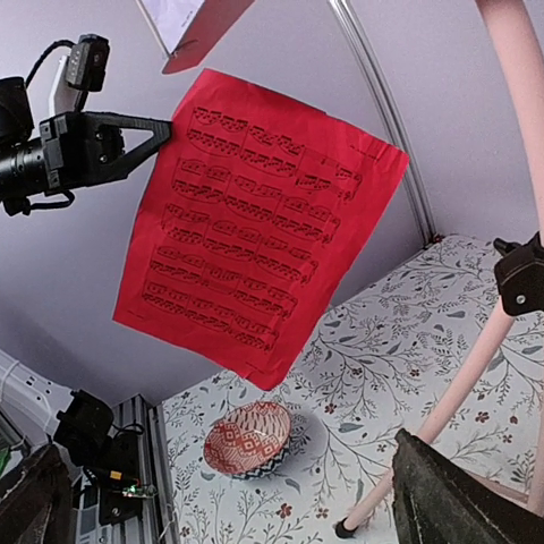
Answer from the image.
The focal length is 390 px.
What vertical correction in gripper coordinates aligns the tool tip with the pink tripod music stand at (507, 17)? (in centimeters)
up: 13.0 cm
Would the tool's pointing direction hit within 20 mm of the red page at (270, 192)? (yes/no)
no
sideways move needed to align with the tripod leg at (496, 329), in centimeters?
right: 12.9 cm
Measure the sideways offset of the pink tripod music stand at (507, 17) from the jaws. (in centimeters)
right: 9.9 cm
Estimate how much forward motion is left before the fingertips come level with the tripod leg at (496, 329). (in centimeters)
6.3 cm
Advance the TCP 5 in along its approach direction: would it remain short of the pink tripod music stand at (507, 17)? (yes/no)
no
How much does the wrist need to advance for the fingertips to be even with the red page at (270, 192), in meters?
0.255 m
